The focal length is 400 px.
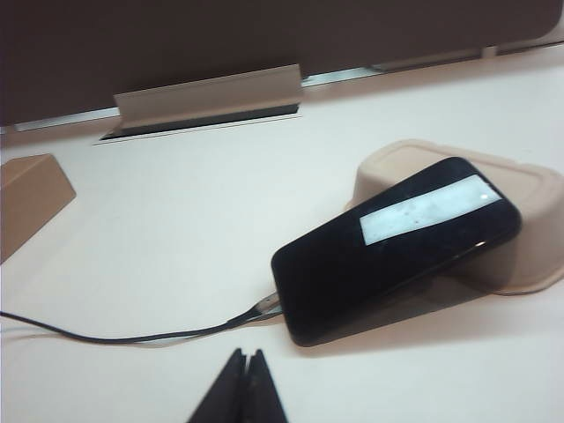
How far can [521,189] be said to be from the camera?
275 millimetres

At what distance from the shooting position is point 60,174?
52.6cm

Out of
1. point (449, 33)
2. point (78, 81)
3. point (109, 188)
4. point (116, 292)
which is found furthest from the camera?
point (78, 81)

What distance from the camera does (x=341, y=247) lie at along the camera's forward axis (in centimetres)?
28.5

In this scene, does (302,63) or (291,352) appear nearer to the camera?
(291,352)

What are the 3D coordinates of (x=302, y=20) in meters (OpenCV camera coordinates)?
(0.027, -0.322, 0.683)

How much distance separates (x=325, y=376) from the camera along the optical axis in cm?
24.4

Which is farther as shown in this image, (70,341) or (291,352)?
(70,341)

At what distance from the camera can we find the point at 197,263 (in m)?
0.366

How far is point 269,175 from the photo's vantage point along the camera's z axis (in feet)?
1.591

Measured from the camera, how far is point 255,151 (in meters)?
0.559

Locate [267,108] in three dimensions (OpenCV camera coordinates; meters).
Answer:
(-0.034, -0.178, 0.704)

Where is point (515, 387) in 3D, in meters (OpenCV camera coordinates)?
(0.122, 0.095, 0.215)

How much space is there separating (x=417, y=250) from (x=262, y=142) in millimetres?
365

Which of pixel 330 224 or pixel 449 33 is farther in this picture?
pixel 449 33

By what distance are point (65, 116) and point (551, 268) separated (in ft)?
3.051

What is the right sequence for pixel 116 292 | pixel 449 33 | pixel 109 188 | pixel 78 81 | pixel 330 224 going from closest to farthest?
pixel 330 224
pixel 116 292
pixel 109 188
pixel 449 33
pixel 78 81

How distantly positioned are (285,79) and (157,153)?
0.262 meters

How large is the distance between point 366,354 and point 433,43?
1.980 ft

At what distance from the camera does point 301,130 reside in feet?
1.914

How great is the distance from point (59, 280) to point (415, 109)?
484 mm

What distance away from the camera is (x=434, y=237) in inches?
10.09

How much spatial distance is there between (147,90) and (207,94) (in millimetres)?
117
